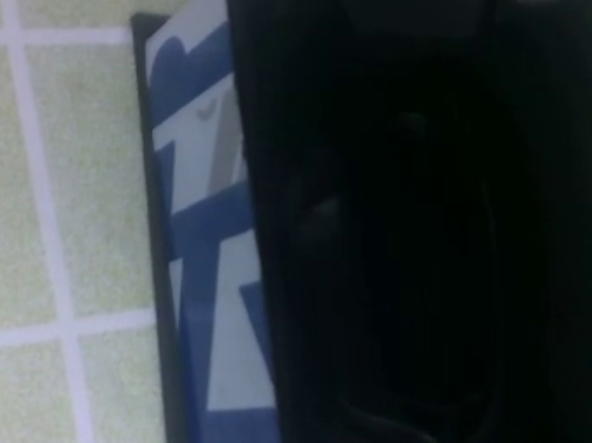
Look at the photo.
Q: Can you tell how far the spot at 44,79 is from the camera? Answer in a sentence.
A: Looking through the camera, the spot at 44,79 is about 17.8 centimeters away.
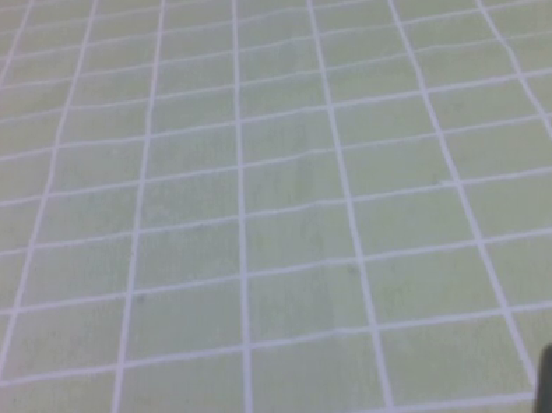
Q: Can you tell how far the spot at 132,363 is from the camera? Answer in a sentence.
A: Looking through the camera, the spot at 132,363 is about 32.8 centimeters away.
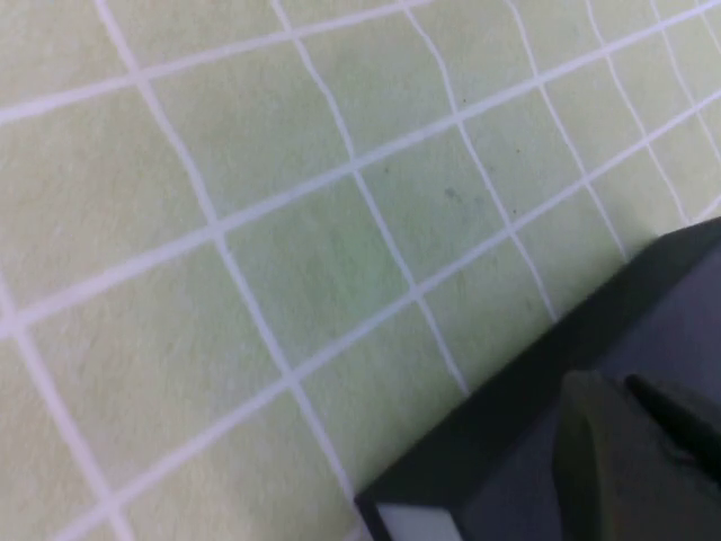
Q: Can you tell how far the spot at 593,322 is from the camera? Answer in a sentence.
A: Looking through the camera, the spot at 593,322 is about 20.6 centimeters away.
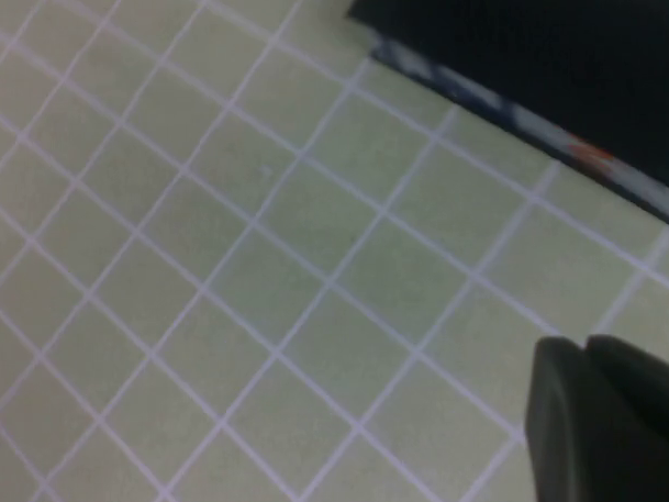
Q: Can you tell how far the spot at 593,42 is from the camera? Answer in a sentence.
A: Looking through the camera, the spot at 593,42 is about 24.7 centimeters away.
